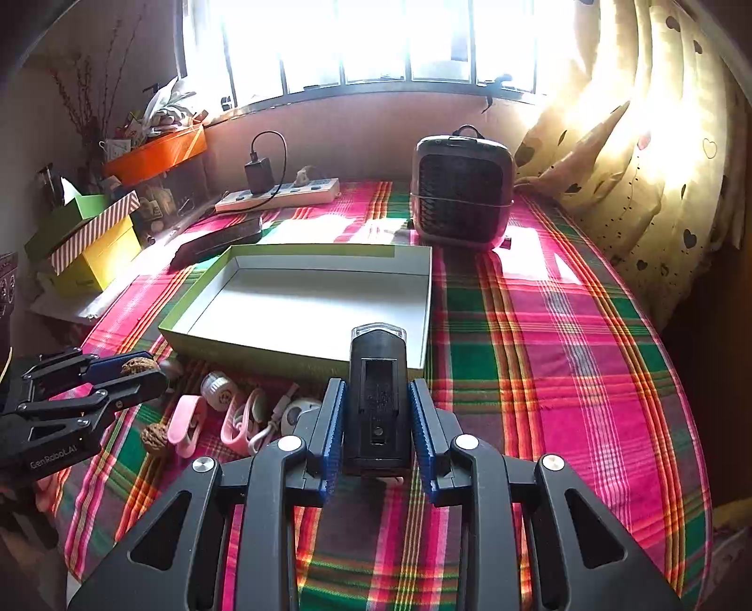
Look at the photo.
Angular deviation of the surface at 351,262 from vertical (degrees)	5 degrees
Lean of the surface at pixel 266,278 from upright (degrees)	88 degrees
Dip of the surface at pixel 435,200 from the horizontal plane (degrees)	86 degrees
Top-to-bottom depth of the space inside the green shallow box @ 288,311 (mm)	34 mm
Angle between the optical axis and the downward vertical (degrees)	49 degrees
